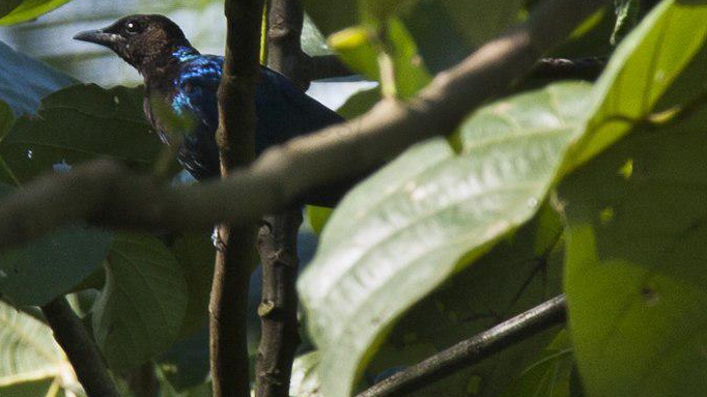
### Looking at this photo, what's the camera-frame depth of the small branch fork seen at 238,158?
1.25 m

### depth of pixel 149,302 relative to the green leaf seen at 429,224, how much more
0.59 m

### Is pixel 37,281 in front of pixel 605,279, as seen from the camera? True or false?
false

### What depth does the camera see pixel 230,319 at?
1.34 m

